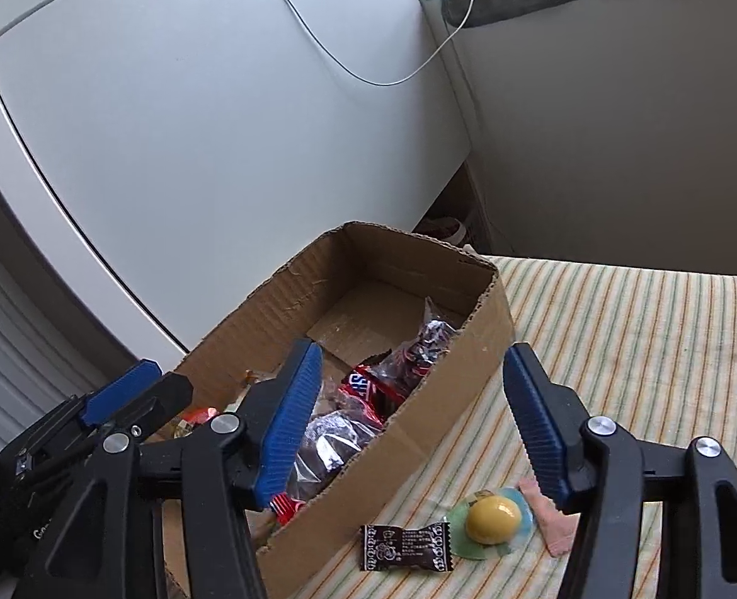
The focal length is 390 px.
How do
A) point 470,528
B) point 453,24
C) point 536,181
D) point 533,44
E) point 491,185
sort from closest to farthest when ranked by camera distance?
point 470,528
point 533,44
point 453,24
point 536,181
point 491,185

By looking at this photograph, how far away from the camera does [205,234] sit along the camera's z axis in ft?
1.20

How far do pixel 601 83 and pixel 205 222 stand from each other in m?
0.59

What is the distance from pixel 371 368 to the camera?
235mm

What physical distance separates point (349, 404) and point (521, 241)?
2.410ft

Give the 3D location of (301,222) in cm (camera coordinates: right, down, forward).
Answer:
(-8.2, -9.1, 45.8)

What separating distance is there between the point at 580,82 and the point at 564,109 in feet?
0.20

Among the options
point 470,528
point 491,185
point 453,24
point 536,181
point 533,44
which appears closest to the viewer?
point 470,528

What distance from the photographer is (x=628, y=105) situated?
1.487 ft

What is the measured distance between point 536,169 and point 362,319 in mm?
543

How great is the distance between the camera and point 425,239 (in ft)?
0.83

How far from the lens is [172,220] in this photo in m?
0.34

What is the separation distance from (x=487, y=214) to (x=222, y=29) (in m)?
0.67

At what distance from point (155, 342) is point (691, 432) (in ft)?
1.39

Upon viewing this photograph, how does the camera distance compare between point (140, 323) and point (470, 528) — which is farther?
point (140, 323)

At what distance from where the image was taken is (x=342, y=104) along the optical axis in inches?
18.27

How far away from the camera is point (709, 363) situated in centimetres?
16.1

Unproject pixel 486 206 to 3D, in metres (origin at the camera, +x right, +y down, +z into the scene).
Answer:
(0.261, -0.204, 0.814)

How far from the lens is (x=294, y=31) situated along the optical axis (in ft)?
1.25

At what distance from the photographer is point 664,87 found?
39.0 centimetres

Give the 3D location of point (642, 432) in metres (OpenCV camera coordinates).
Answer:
(0.144, 0.078, 0.163)

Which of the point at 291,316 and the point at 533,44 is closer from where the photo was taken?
the point at 291,316
